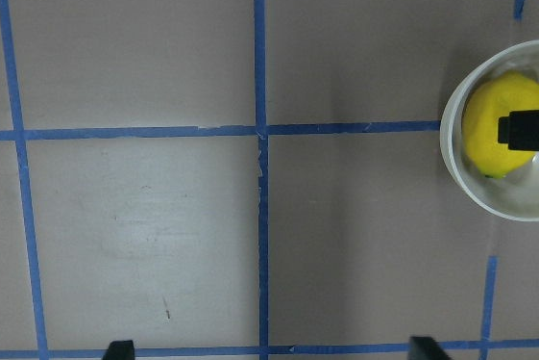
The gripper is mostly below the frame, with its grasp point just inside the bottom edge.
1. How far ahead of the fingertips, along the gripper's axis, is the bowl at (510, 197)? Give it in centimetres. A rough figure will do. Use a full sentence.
Counting only the direction the gripper points, the bowl is ahead of the jaw tips by 29 cm.
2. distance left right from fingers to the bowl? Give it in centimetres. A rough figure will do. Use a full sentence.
The off-center distance of the bowl from the gripper centerline is 26 cm right.
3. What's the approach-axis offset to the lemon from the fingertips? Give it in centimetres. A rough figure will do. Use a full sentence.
The forward distance from the fingertips along the approach axis to the lemon is 24 cm.
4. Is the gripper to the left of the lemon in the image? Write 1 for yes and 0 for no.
1
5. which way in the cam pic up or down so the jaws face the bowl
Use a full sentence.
In the camera picture, the jaws need to travel toward the bowl by going up.
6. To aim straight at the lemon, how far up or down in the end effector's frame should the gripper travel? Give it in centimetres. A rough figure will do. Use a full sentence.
In the gripper's frame, the lemon sits relative to its pointing line, up or down, at 11 cm up.
